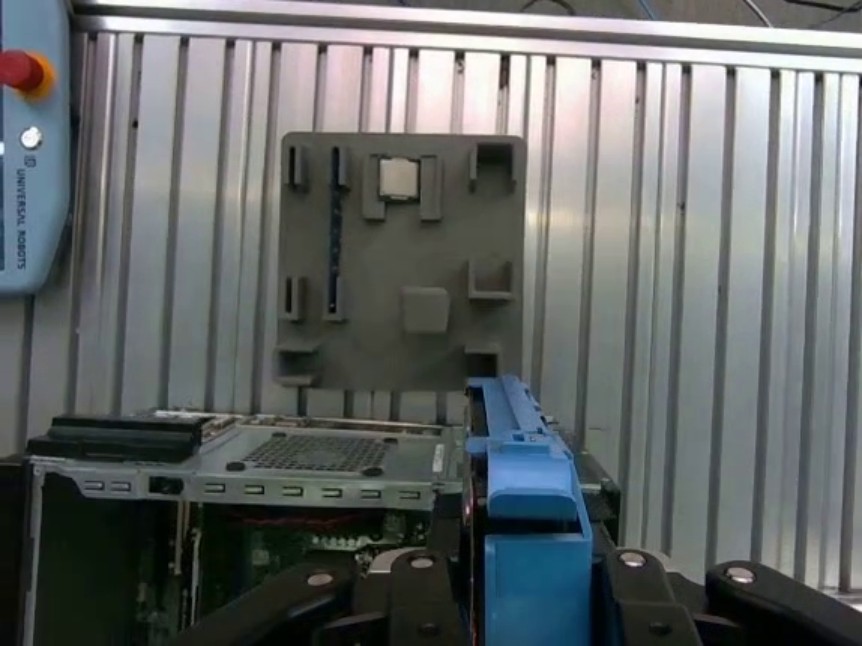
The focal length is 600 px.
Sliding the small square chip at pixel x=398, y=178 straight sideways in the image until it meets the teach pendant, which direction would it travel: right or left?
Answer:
left
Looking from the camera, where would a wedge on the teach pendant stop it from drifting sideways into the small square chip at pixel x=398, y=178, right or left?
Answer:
right
